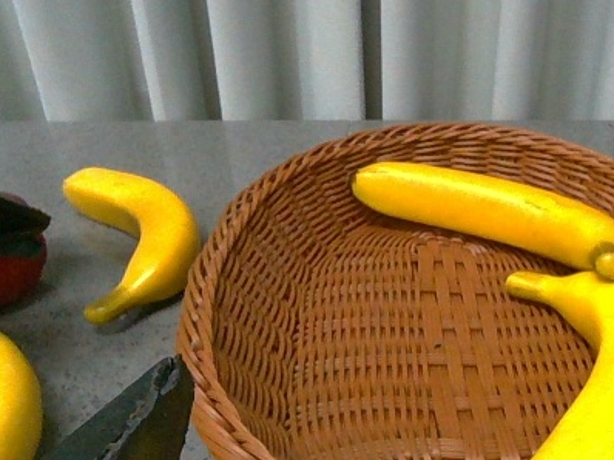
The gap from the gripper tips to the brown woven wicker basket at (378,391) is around 20 cm.
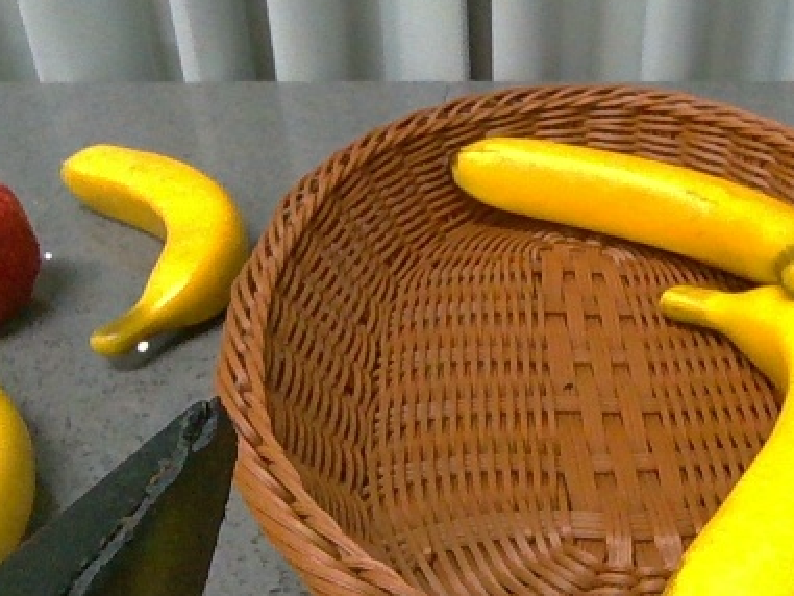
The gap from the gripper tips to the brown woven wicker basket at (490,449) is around 20 cm.
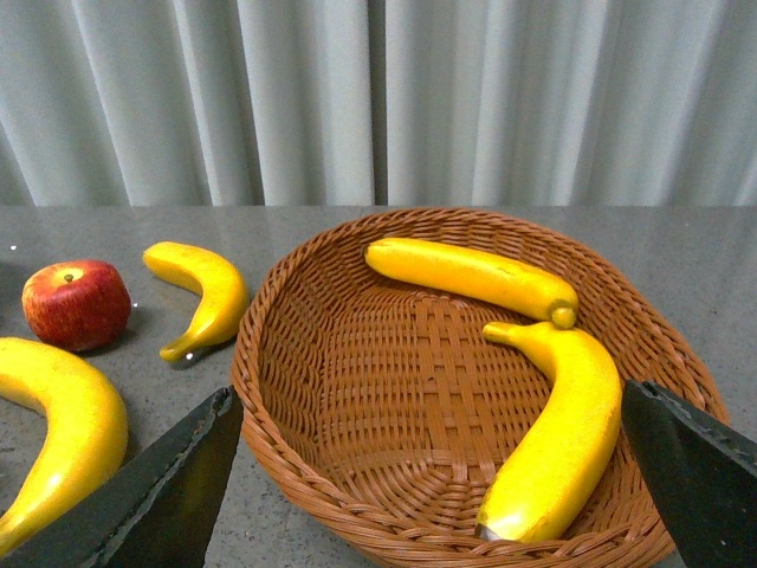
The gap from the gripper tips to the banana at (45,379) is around 29 cm.
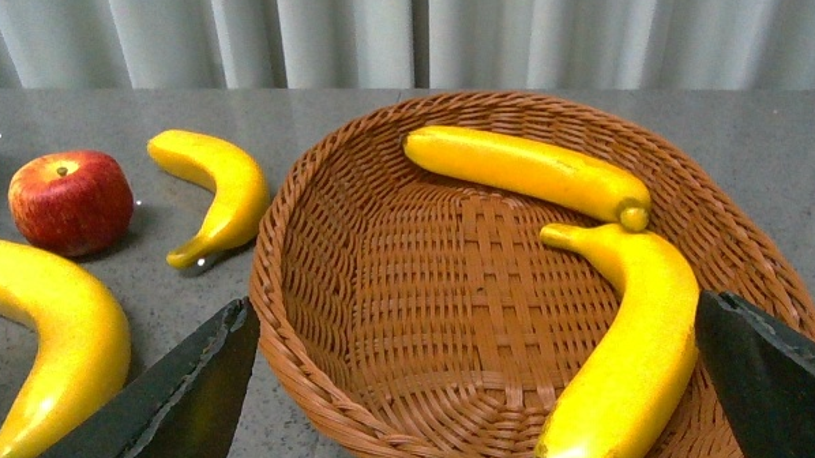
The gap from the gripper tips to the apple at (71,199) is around 34 cm.
